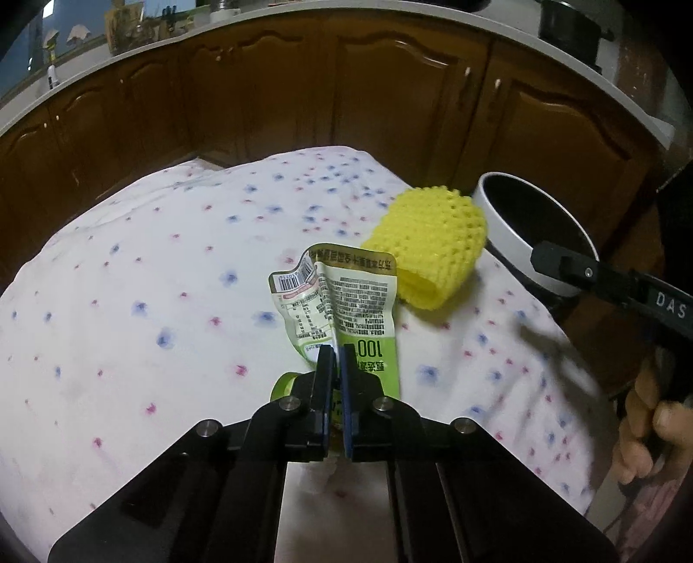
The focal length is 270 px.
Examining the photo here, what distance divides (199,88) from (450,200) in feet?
4.423

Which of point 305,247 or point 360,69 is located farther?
point 360,69

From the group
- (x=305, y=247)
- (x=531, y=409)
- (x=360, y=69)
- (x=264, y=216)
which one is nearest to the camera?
(x=531, y=409)

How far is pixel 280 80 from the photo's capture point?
68.8 centimetres

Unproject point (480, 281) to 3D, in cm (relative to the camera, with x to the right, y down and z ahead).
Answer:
(12.9, -0.3, 21.1)

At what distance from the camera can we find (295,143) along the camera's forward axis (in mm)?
857

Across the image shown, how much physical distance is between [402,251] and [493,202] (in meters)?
0.273

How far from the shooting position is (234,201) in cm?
25.8

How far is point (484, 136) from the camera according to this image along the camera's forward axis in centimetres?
48.7

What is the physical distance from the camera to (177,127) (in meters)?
1.088

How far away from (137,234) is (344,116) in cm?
67.7

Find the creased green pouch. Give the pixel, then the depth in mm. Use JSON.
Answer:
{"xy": [346, 298], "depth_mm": 151}

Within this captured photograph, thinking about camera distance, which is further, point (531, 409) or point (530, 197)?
point (530, 197)

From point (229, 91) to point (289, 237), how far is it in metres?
1.043

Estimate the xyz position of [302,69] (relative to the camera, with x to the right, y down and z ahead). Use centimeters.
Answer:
(-9.9, -66.4, 62.2)

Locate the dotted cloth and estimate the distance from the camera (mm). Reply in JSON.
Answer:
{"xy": [129, 282], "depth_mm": 192}

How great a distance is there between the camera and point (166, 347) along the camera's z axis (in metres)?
0.161

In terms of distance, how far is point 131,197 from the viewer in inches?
13.65

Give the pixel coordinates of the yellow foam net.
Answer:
(428, 242)

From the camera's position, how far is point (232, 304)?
0.187m
